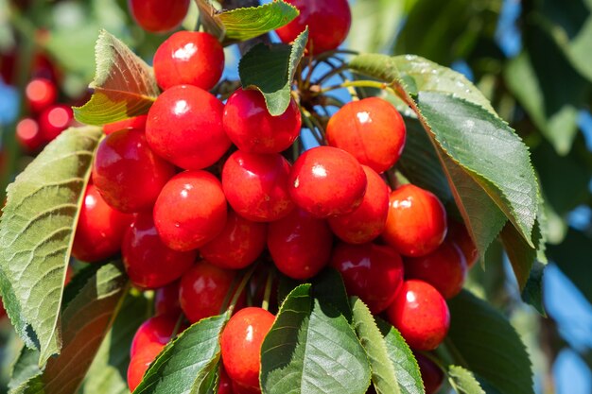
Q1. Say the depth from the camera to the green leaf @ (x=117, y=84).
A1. about 294 millimetres

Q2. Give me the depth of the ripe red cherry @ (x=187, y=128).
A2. about 288 millimetres

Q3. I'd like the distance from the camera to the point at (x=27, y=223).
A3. about 297 millimetres

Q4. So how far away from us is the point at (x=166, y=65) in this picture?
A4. about 307 millimetres

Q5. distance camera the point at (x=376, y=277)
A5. about 300 millimetres

